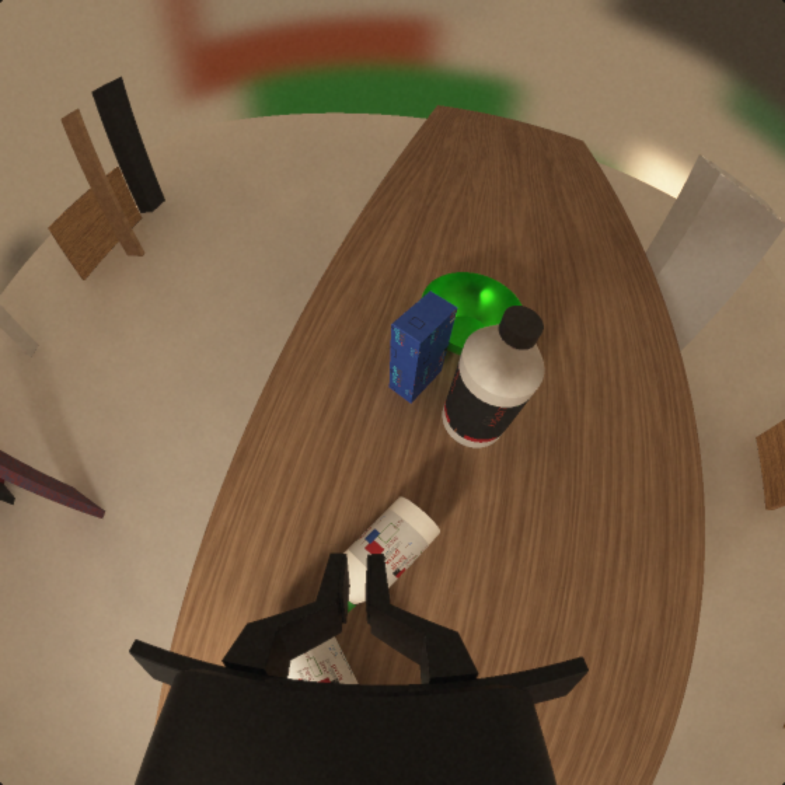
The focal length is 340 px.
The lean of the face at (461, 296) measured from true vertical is 40 deg.
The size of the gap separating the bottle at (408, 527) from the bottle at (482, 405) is 8.5 cm.
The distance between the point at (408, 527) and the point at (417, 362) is 13.7 cm.
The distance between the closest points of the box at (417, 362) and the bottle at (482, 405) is 2.6 cm.
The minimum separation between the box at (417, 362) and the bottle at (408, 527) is 10.4 cm.
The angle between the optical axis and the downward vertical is 29 deg.
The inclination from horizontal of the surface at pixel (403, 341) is 89 deg.
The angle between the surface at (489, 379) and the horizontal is 55 deg.
